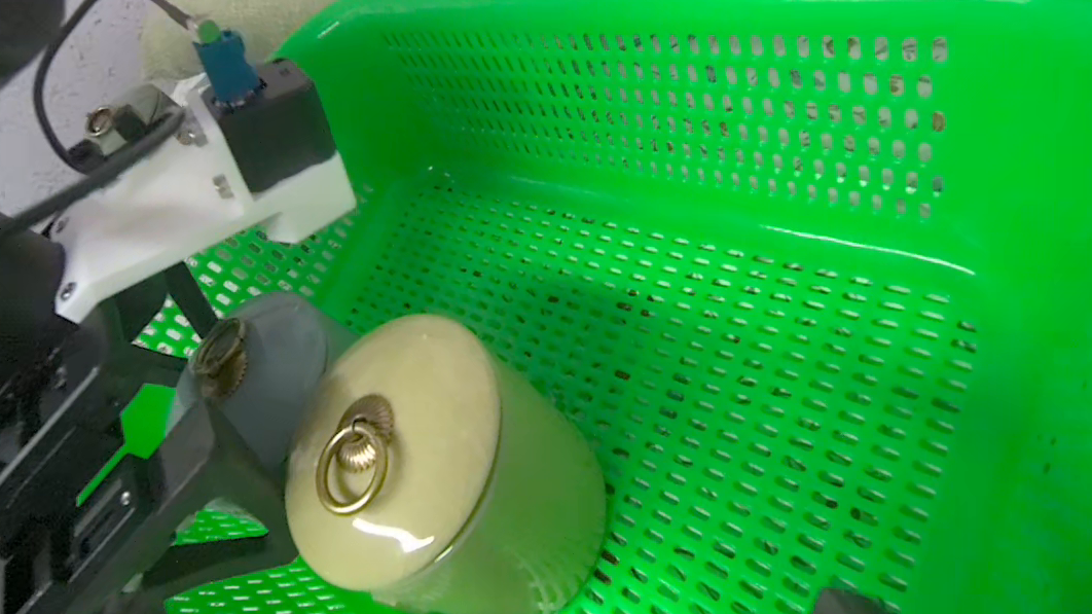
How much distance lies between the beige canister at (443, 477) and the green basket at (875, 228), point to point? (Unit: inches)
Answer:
The straight-line distance between the beige canister at (443, 477) and the green basket at (875, 228) is 6.8 in.
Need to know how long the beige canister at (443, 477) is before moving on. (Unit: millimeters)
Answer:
The true length of the beige canister at (443, 477), not its pixel size, is 109 mm.
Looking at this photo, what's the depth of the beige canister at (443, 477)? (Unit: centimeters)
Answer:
The z-distance from the camera to the beige canister at (443, 477) is 18.9 cm.
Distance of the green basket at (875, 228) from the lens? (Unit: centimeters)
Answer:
The green basket at (875, 228) lies at roughly 24.5 cm from the camera.
